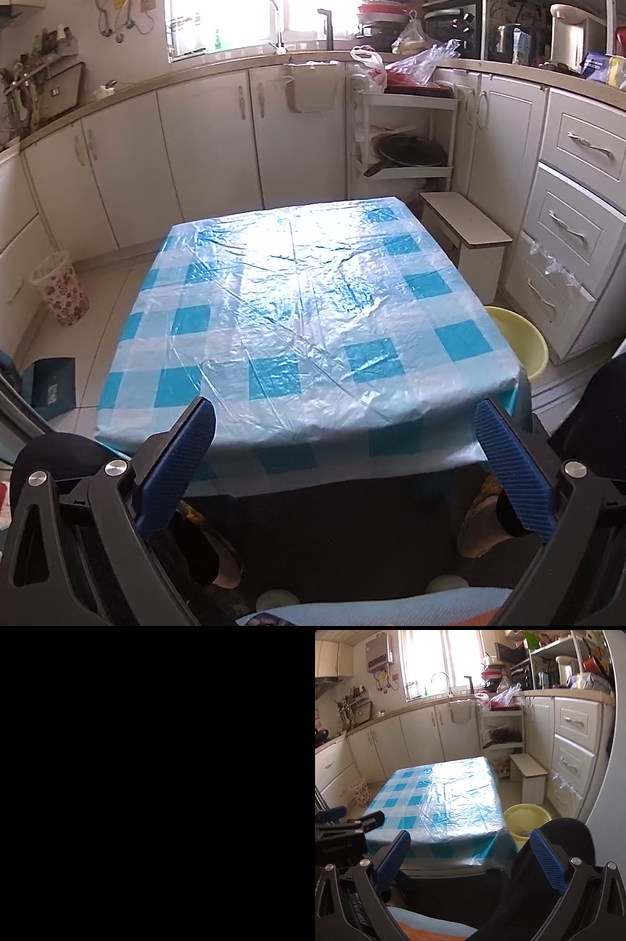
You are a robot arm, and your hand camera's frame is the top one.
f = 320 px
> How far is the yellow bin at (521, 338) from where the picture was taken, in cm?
59.4
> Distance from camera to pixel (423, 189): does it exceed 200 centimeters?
no
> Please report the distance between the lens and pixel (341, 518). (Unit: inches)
22.6
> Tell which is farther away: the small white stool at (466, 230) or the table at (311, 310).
small white stool
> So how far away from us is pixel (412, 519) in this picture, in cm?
55.3
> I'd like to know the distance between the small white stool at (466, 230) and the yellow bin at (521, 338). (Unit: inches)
16.1
